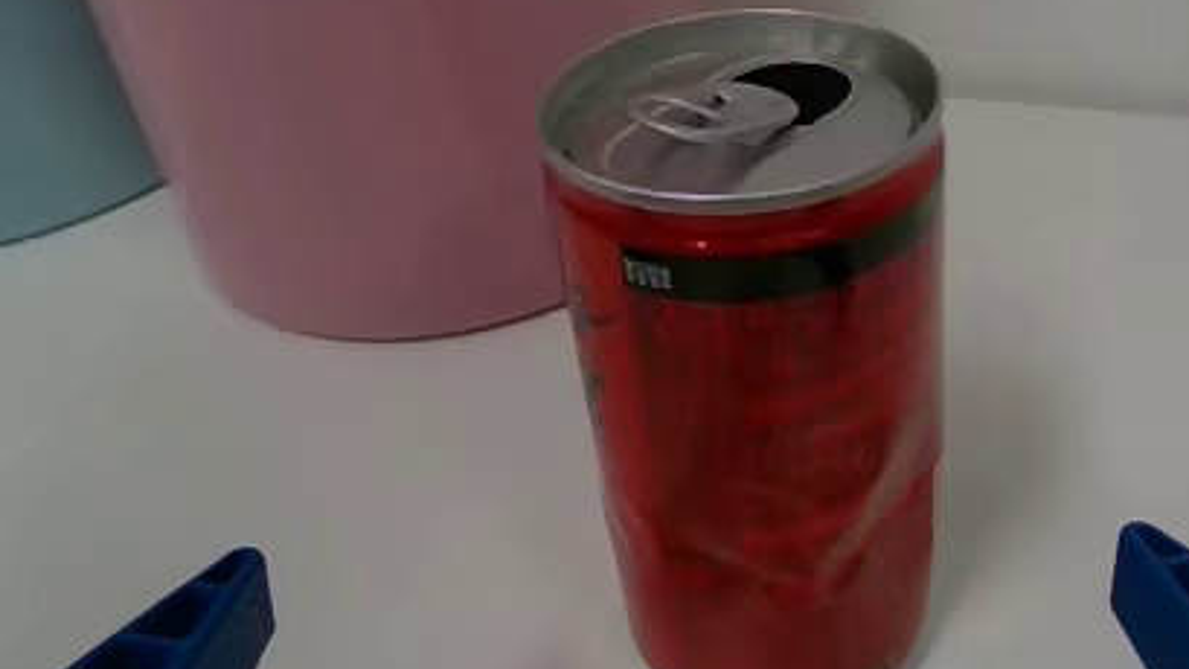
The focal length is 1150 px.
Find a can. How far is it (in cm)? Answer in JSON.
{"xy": [748, 385], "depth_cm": 14.2}
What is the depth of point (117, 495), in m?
0.24
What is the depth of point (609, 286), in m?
0.14
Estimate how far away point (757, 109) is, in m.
0.15
